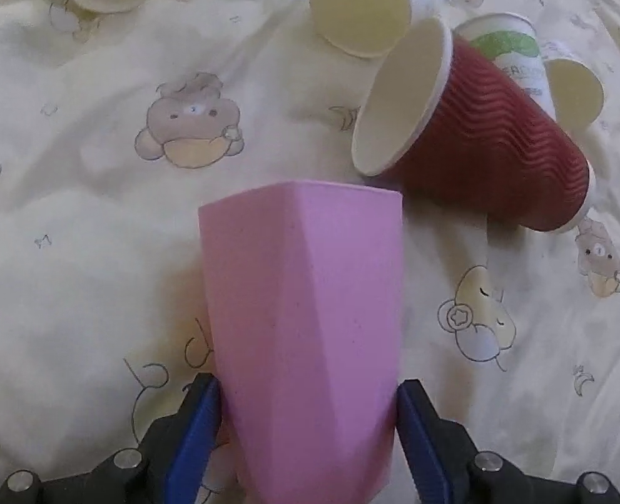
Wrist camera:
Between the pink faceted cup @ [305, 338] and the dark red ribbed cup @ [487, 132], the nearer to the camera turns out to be the pink faceted cup.
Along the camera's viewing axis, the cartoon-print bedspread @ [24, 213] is 138mm out.
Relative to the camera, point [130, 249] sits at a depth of 138mm.
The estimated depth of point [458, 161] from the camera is 153mm.
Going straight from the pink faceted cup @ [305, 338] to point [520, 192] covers 139mm.
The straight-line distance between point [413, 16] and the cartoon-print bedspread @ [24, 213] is 228mm.
